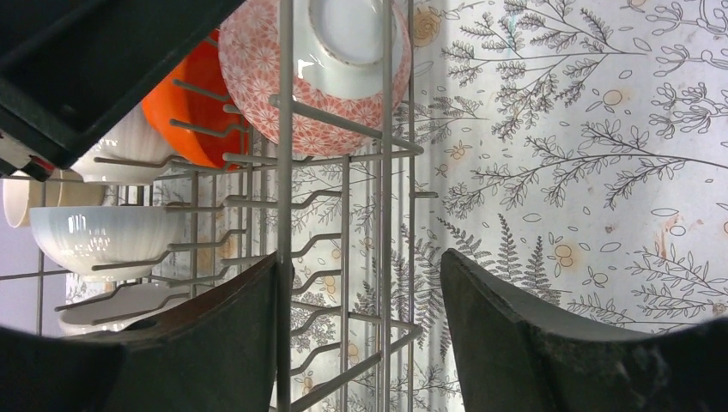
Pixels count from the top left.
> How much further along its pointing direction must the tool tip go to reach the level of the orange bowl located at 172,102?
Along the gripper's pointing direction, the orange bowl located at 172,102 lies ahead of the fingertips by 5.2 inches.
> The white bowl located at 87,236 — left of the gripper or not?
yes
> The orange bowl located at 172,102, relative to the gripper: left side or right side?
Aligning the TCP with the orange bowl located at 172,102 requires a shift to the left.
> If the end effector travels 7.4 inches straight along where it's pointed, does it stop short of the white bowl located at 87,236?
no
